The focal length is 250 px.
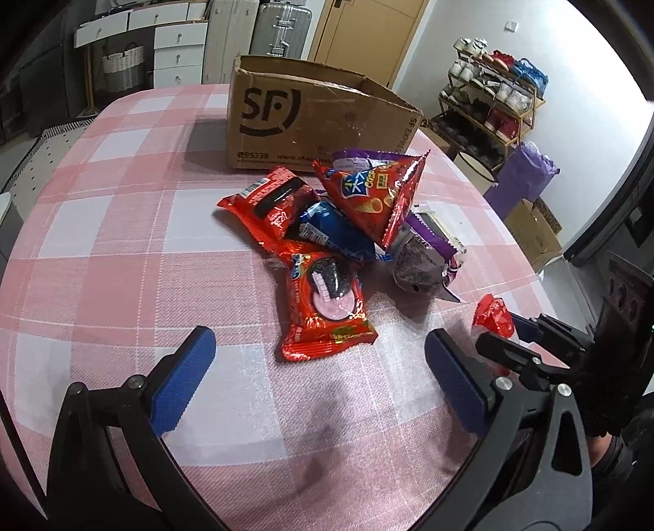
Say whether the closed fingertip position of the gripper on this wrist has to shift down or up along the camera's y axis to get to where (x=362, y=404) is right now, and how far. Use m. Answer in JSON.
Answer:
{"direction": "down", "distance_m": 0.064}

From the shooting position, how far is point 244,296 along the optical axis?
173 mm

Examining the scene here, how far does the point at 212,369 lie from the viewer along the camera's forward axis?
0.136 m

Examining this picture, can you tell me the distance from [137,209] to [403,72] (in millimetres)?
2888

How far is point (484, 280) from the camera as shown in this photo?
9.99 inches

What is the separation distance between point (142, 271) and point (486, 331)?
0.264 metres

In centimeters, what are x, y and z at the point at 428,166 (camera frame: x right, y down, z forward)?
(19.6, -16.0, 39.7)

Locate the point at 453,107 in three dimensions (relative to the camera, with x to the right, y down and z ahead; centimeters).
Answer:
(96.3, -106.8, 137.6)

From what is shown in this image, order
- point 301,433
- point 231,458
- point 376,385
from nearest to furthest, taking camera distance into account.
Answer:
point 231,458, point 301,433, point 376,385

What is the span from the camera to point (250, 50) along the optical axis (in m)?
1.206

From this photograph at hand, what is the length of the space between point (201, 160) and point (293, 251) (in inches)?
6.85

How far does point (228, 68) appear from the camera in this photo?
126.1cm

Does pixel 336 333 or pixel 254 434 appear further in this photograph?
pixel 336 333

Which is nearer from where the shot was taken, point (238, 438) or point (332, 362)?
point (238, 438)

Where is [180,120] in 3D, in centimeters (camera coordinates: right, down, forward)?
(-21.2, -21.0, 30.4)

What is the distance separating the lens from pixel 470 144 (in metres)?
1.366

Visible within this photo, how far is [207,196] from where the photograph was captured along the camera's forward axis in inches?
8.75

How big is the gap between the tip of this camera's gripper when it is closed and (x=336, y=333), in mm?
32

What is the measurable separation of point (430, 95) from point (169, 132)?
2.440m

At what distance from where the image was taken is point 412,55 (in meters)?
1.873

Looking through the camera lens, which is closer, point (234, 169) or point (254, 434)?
point (254, 434)

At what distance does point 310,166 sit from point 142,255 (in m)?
0.193

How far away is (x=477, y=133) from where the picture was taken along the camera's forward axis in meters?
1.398

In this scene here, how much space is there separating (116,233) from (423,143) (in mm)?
549

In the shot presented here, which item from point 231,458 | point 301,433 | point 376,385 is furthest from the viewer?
point 376,385

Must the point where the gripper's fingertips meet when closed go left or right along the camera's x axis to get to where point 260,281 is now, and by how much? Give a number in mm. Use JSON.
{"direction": "left", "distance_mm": 43}

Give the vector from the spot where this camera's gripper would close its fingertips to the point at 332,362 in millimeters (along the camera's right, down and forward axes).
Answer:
(9, 37, 29)
